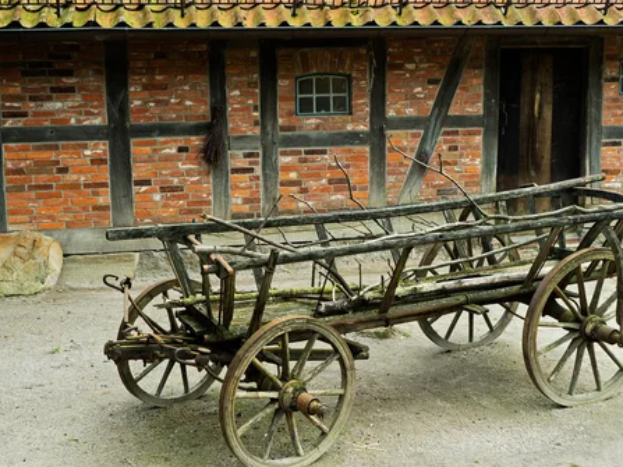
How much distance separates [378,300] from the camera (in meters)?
4.45

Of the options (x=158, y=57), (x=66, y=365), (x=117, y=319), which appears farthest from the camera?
(x=158, y=57)

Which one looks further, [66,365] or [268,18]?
[268,18]

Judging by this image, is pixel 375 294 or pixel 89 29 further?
pixel 89 29

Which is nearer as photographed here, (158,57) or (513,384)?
(513,384)

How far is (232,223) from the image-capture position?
4.26 meters

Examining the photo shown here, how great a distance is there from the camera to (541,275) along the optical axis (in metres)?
4.88

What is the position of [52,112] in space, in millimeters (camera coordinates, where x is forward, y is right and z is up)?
(7847, -2230, 1043)

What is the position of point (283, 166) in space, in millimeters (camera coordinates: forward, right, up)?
(8238, -252, 605)

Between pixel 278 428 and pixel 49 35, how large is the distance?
4.24 m

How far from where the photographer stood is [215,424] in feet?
15.1

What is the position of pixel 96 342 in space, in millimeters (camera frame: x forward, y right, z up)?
(6200, -1464, -742)

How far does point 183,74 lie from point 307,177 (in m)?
1.43

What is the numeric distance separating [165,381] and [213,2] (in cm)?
402

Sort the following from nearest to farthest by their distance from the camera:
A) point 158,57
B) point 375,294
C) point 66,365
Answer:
1. point 375,294
2. point 66,365
3. point 158,57

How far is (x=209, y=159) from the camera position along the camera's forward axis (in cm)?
806

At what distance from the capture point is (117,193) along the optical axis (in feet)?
26.3

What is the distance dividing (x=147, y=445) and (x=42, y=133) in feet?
13.9

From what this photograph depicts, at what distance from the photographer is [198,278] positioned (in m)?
8.45

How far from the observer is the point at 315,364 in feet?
18.2

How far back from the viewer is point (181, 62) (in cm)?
799

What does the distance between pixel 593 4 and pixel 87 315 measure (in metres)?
5.24

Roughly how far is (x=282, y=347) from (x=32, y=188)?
4.58 metres
